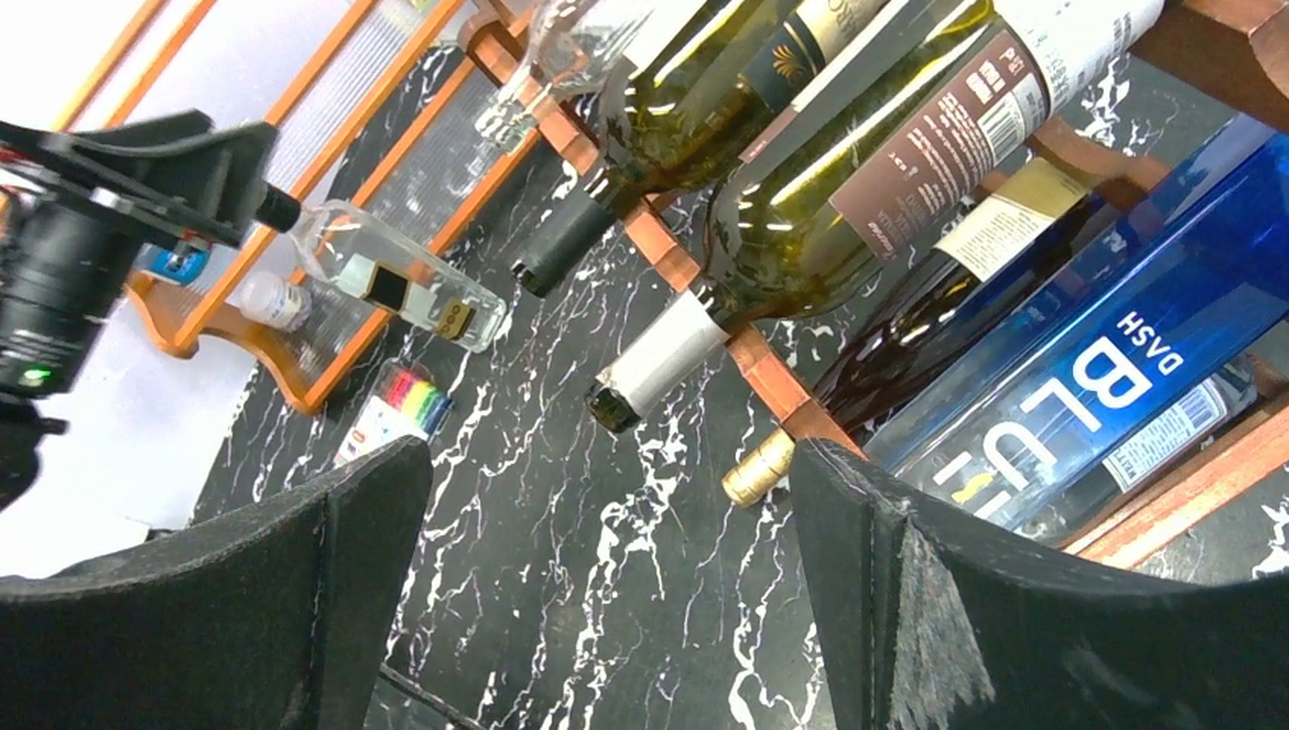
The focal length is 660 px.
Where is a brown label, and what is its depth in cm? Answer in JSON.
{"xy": [987, 110], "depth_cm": 22.3}
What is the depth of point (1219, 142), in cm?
29.0
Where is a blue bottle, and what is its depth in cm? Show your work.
Location: (1169, 292)
Opposite edges: (1058, 273), (1171, 403)
Apparent size = sqrt((1171 - 1058)^2 + (403 - 273)^2) = 172 px
Actual size: about 7.3 cm
Distance from the camera = focal length * actual size / apparent size = 660 * 7.3 / 172 = 28.0 cm
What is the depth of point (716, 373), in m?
0.56
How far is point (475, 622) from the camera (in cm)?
58.9
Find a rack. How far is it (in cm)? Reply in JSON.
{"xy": [1148, 528], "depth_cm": 20.3}
